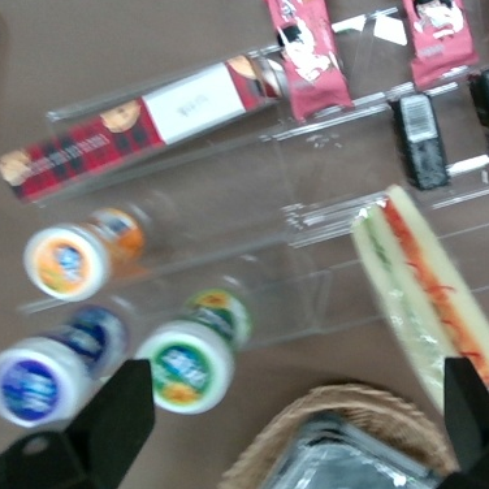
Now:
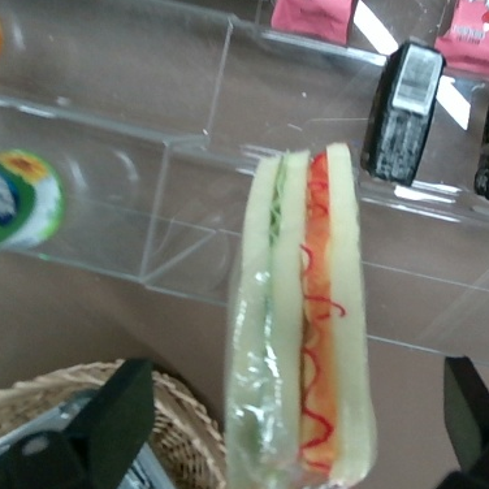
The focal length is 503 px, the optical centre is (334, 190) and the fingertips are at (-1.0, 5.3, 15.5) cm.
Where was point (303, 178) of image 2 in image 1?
[384, 220]
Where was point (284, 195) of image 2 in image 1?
[378, 237]
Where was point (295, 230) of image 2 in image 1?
[397, 255]
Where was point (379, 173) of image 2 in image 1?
[425, 187]
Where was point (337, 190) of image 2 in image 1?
[408, 216]
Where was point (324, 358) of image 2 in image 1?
[456, 320]
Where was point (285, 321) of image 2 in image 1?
[423, 311]
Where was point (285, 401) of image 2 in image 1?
[447, 353]
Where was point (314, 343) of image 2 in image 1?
[446, 315]
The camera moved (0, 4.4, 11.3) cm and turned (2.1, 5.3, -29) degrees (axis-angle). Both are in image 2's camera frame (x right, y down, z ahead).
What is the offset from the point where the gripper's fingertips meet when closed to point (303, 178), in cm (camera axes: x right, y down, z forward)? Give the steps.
Same point in image 1: (384, 220)
Lens distortion: small
Without the rotation = (384, 220) rotated by (-2.1, -5.3, 29) degrees = (314, 247)
Disparity in y = 247 - 178 = 69 px
Pixels from centre = 247 - 190 = 57 px
Depth = (focal length * move down - pixels from centre * move ahead) / disparity = (503 * 4.4 - 57 * 11.3) / 69 = (2213.2 - 644.1) / 69 = 1569.1 / 69 = 22.7 cm
Right of the camera = (x - centre x) * depth / focal length = (303 - 334) * 22.7 / 503 = -1.4 cm
Down from the camera = (y - centre y) * depth / focal length = (178 - 190) * 22.7 / 503 = -0.5 cm
From the fingertips = (right, down, depth) - fingertips = (-1.4, -0.5, 22.7) - (-1.0, 5.3, 15.5) = (-0.4, -5.8, 7.2) cm
Would closing now pinch that exact spot? no
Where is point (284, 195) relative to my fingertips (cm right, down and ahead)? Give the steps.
Same point in image 1: (378, 237)
Lens distortion: small
Without the rotation = (378, 237) rotated by (-2.1, -5.3, 29) degrees = (300, 259)
Disparity in y = 259 - 195 = 64 px
Pixels from centre = 259 - 190 = 69 px
Depth = (focal length * move down - pixels from centre * move ahead) / disparity = (503 * 4.4 - 69 * 11.3) / 64 = (2213.2 - 779.7) / 64 = 1433.5 / 64 = 22.4 cm
Right of the camera = (x - centre x) * depth / focal length = (284 - 334) * 22.4 / 503 = -2.2 cm
Down from the camera = (y - centre y) * depth / focal length = (195 - 190) * 22.4 / 503 = 0.2 cm
From the fingertips = (right, down, depth) - fingertips = (-2.2, 0.2, 22.4) - (-1.0, 5.3, 15.5) = (-1.2, -5.1, 6.9) cm
Would closing now pinch that exact spot? no
